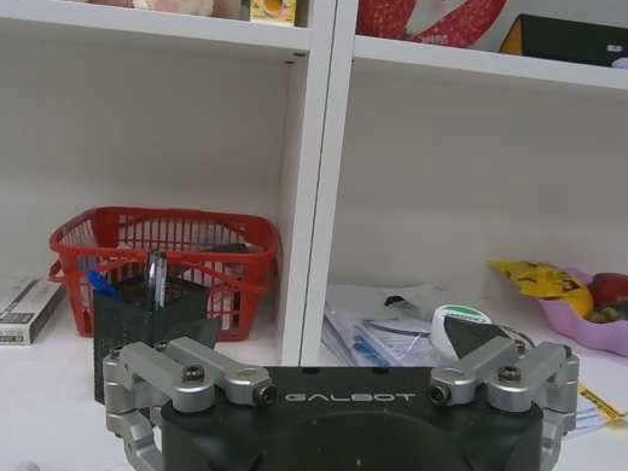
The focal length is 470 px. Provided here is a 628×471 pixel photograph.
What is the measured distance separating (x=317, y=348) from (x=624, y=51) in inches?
20.75

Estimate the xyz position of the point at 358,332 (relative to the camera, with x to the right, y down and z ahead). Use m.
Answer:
(0.050, 0.111, 0.543)

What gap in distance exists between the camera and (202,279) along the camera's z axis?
1.691ft

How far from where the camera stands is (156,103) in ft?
2.026

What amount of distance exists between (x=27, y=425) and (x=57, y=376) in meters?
0.070

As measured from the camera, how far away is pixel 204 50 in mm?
496

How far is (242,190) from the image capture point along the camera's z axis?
26.32 inches

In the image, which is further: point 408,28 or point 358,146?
point 358,146

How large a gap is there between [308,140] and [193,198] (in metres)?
0.291

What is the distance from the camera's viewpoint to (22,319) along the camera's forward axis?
0.516 metres

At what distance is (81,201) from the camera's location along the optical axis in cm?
64.4

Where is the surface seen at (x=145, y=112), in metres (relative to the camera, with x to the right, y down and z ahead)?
(-0.224, -0.163, 0.620)

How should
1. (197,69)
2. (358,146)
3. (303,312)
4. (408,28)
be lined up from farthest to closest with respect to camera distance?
(358,146), (197,69), (408,28), (303,312)

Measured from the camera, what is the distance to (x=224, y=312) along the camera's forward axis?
53.6 centimetres

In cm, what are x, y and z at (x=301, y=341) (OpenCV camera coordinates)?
(-1.3, 10.8, 48.6)

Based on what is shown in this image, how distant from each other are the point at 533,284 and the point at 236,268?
41.5 centimetres

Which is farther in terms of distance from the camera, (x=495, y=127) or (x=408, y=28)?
(x=495, y=127)

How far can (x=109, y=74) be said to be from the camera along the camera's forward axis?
0.599 metres

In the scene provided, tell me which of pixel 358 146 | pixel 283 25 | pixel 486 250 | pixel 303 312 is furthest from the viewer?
pixel 486 250

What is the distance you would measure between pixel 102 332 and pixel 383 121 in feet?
1.488

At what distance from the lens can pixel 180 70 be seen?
0.609 meters

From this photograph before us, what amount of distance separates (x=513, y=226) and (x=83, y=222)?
62.1 centimetres

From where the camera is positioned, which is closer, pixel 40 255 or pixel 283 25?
pixel 283 25
